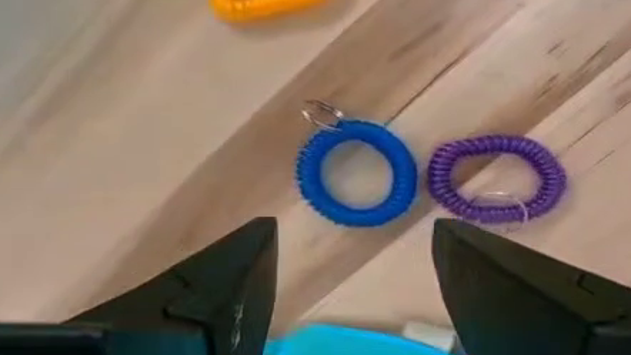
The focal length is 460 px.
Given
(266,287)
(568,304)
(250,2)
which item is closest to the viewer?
(568,304)

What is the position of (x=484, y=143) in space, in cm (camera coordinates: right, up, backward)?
(8.3, 1.7, -23.0)

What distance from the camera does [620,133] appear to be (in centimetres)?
23.1

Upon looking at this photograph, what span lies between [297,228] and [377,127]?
70 millimetres

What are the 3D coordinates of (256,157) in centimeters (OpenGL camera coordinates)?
(-3.1, 1.1, -24.2)

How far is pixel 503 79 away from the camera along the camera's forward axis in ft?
0.748

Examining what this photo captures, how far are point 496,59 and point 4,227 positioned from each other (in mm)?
303

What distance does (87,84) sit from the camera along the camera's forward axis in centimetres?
26.1

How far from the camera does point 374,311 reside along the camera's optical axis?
257 mm

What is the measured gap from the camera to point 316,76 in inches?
9.14

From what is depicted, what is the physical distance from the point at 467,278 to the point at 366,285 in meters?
0.169

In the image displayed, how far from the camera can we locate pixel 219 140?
0.795ft

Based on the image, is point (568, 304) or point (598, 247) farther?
point (598, 247)

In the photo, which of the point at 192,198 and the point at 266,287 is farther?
the point at 192,198

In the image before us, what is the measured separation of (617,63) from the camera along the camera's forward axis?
8.86 inches

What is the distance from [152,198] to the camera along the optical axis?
25.7 cm

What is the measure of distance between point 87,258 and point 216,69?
14.5cm
